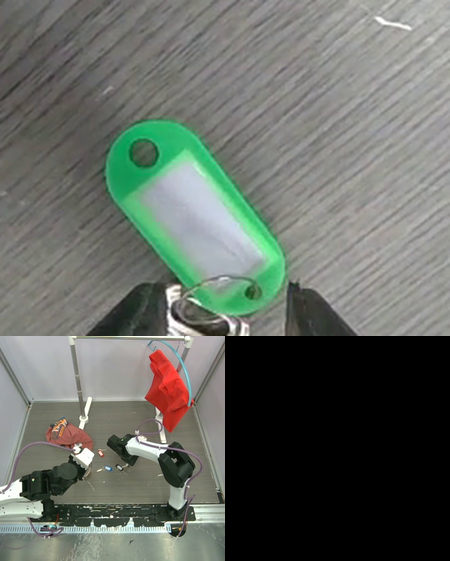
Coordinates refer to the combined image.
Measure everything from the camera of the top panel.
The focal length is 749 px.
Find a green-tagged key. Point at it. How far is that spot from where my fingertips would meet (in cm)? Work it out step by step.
Where the fingertips would meet: at (225, 304), depth ≈ 14.9 cm
Green-tagged key: at (194, 198), depth ≈ 15.5 cm
Ahead = object depth − fingertip depth = 15.5 − 14.9 = 0.6 cm
Right of the fingertips ≈ -0.7 cm
Down from the fingertips ≈ -2.1 cm
Distance = √(ahead² + right² + down²) = √(0.6² + (-0.7)² + (-2.1)²) = 2.3 cm
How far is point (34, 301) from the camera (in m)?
0.167
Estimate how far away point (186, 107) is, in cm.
15.5
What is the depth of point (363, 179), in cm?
16.3
